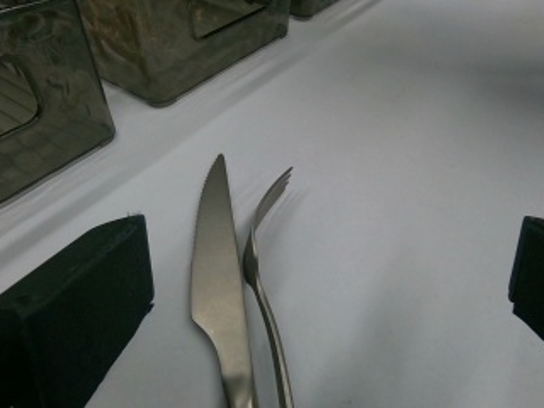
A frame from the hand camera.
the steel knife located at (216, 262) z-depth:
0.163 m
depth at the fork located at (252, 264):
0.160 m
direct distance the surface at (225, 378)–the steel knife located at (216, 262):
0.049 m
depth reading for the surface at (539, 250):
0.074 m
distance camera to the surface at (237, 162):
0.210 m
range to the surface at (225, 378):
0.129 m
